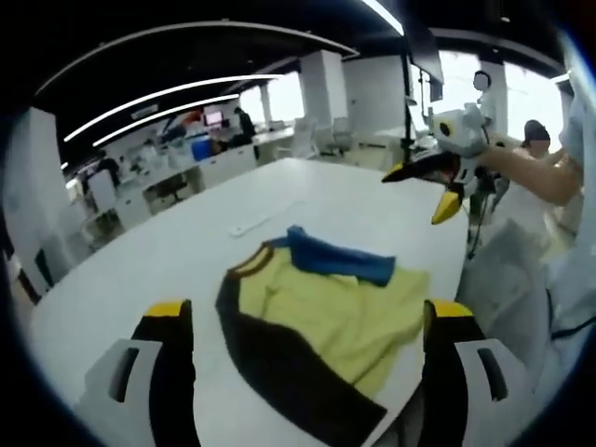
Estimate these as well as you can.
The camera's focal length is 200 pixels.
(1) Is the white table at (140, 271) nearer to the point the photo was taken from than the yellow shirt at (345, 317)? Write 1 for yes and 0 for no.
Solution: 0
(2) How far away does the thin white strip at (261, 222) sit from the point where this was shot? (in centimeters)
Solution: 63.3 centimeters
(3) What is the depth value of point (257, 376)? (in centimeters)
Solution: 21.9 centimeters
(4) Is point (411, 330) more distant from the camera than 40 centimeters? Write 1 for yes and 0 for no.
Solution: 0
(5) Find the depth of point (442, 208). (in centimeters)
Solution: 19.5 centimeters
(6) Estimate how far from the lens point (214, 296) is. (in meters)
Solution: 0.375 meters
